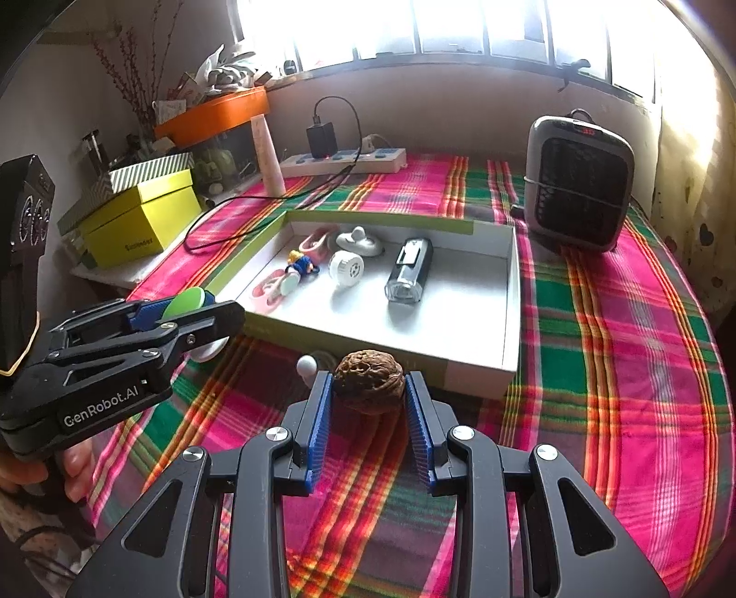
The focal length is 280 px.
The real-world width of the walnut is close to 28 mm.
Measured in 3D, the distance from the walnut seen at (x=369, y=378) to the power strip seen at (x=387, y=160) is 412 mm.
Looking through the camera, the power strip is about 417 mm away.
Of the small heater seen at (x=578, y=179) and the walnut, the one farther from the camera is the small heater.
